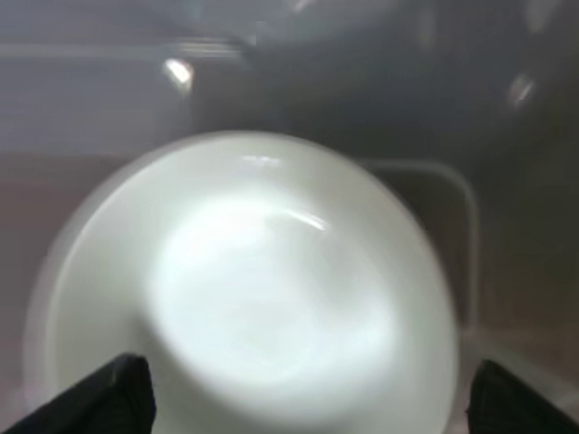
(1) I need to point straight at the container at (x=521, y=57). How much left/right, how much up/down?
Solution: 96 millimeters to the right, 35 millimeters up
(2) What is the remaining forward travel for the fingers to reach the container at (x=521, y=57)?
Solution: ~170 millimeters
